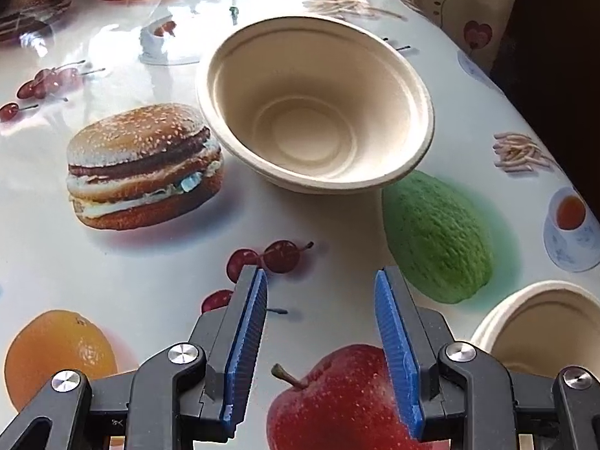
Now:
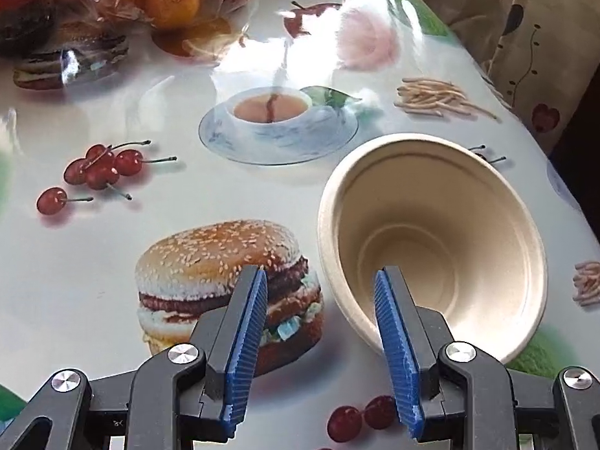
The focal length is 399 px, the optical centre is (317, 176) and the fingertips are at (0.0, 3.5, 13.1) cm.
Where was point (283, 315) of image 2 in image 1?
[186, 171]
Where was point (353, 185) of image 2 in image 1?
[232, 54]
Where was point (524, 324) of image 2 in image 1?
[409, 153]
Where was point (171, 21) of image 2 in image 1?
out of view
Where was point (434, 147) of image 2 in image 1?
[315, 22]
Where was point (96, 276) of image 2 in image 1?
[36, 159]
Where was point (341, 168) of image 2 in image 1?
[221, 39]
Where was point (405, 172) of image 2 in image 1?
[291, 48]
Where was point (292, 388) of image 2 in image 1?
[192, 231]
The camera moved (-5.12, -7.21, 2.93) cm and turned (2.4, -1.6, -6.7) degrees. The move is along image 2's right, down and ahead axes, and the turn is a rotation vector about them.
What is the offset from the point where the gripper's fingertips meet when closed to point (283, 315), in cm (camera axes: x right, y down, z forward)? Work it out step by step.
Match in image 1: (186, 171)
Lens distortion: small
With the camera's turn undone = (186, 171) rotated by (-2.4, 1.6, 6.7) degrees = (199, 173)
Disparity in y = 173 - 315 = -142 px
Pixels from centre = 173 - 176 = -3 px
Depth = (focal length × move down - pixels from centre × move ahead) / disparity = (399 × (-7.21) - (-3) × 2.93) / (-142) = (-2876.79 - (-8.79)) / (-142) = -2868 / (-142) = 20.2 cm
Right of the camera ≈ -1.8 cm
Down from the camera ≈ 7.3 cm
Offset = (right, down, depth) - fingertips = (-1.8, 7.3, 20.2) - (0.0, 3.5, 13.1) = (-1.8, 3.8, 7.1) cm
Would closing now pinch that exact spot? no
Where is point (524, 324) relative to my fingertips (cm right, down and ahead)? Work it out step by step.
Match in image 1: (409, 153)
Lens distortion: too large to triangulate
Estimated depth ≈ 17.1 cm
Right of the camera ≈ 10.4 cm
Down from the camera ≈ 7.4 cm
Offset = (right, down, depth) - fingertips = (10.4, 7.4, 17.1) - (0.0, 3.5, 13.1) = (10.4, 3.9, 4.0) cm
Would closing now pinch that exact spot? no
